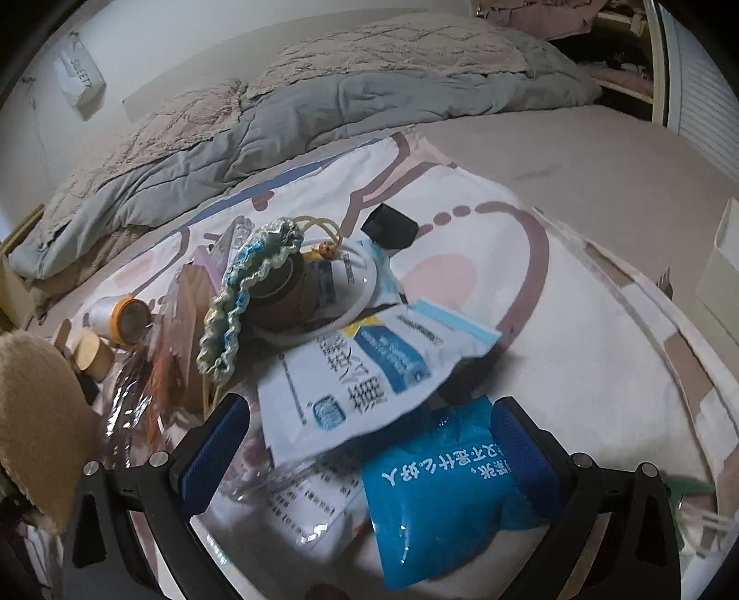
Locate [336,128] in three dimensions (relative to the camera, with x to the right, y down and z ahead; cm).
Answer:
(-6.8, -36.0, 45.1)

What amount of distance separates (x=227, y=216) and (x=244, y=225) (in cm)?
11.7

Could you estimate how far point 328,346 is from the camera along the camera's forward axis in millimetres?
113

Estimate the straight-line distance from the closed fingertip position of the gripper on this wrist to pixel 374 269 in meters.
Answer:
0.070

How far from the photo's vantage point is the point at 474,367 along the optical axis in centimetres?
11.7

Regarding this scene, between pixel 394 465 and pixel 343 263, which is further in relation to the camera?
pixel 343 263

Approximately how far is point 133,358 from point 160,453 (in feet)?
0.509

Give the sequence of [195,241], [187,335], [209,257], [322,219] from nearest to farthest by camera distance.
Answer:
[187,335] < [209,257] < [322,219] < [195,241]

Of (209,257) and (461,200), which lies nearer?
(209,257)

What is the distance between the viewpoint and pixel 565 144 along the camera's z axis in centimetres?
29.5

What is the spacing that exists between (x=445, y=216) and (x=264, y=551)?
0.696ft

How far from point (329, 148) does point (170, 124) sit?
0.360 m

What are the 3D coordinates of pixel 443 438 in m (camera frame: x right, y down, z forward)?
(0.024, 0.041, 0.090)

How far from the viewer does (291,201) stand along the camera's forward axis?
0.250 m

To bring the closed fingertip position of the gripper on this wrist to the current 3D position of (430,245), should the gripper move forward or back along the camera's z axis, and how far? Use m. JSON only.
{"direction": "forward", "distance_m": 0.042}

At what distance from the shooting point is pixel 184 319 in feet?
0.433

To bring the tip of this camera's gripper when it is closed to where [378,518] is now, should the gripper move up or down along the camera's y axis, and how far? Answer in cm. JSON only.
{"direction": "down", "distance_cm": 2.8}

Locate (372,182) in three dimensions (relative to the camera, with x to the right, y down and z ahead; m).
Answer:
(0.000, -0.121, 0.233)

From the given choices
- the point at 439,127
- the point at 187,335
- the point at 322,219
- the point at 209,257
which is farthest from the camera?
the point at 439,127

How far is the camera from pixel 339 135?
1.498ft

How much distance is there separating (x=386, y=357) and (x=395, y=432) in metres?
0.027

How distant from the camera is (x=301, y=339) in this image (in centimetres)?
13.4

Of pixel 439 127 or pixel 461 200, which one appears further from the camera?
pixel 439 127

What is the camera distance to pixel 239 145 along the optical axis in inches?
16.40

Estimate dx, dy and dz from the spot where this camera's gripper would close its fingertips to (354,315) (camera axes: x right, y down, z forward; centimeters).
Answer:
(-1.0, -3.8, 1.4)

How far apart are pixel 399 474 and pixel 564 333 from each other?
9.3 cm

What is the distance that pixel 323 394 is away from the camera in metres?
0.095
